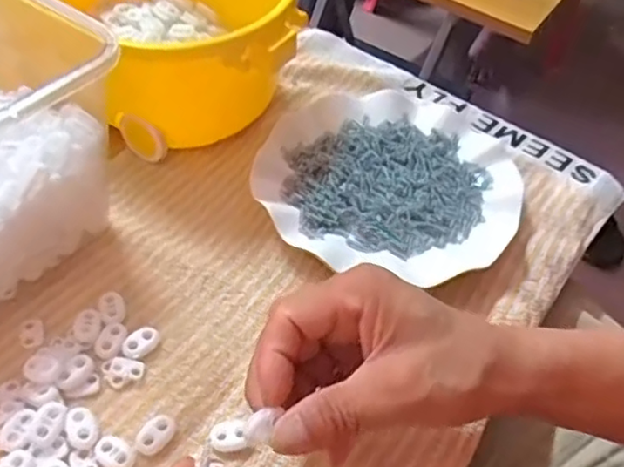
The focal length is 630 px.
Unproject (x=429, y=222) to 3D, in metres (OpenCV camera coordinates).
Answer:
(0.081, -0.008, 0.433)

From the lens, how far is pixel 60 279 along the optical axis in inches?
15.34

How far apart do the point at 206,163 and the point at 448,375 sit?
266 mm

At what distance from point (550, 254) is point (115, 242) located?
11.80 inches

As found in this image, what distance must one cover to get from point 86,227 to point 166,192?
73 mm

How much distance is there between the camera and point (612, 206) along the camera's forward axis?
1.604 ft

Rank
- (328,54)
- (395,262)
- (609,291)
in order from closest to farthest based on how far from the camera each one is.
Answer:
(395,262) → (328,54) → (609,291)

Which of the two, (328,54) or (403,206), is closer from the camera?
(403,206)

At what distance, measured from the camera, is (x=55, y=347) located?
355 mm

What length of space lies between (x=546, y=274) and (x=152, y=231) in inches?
10.66

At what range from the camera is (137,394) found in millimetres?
348

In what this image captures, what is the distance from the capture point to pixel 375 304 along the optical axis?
0.28m

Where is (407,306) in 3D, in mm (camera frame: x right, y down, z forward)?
(43, 33, 282)

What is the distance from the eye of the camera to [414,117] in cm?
49.6

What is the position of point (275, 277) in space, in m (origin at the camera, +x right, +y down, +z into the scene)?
(-0.024, 0.029, 0.407)

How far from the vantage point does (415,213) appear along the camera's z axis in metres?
0.44

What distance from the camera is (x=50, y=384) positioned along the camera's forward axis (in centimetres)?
33.9

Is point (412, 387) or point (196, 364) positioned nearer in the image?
point (412, 387)

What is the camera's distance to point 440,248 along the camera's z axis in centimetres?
41.9

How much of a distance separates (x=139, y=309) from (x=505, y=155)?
0.941 ft

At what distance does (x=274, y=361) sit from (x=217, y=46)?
0.21m

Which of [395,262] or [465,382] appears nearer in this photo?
[465,382]

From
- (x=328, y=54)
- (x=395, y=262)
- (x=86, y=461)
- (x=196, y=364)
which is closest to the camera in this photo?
(x=86, y=461)
